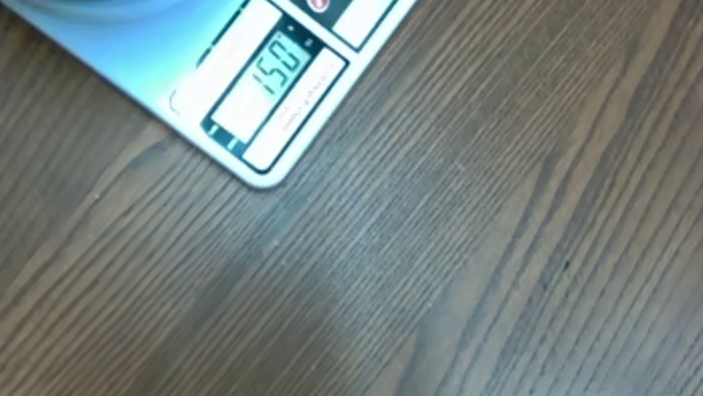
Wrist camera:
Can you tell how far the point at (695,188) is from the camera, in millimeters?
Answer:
338
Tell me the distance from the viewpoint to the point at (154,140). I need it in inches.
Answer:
12.3
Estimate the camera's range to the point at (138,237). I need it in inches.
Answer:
12.1
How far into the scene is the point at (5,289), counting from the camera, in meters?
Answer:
0.298
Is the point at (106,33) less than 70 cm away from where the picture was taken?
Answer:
yes
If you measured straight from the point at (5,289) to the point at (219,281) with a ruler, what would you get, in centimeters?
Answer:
9.9
